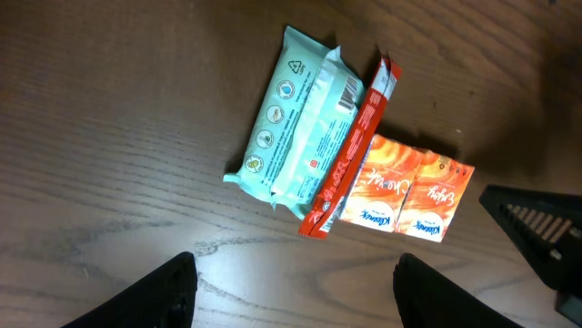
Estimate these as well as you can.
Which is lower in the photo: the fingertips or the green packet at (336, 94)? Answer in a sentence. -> The fingertips are lower in the photo.
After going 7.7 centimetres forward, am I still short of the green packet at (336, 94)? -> Yep.
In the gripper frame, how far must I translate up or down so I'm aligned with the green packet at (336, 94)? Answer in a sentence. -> The up/down move of the end effector in its own frame that lines it up with the green packet at (336, 94) is 2.4 centimetres up.
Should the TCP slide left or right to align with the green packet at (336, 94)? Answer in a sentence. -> To reach the green packet at (336, 94), the hand has to go right.
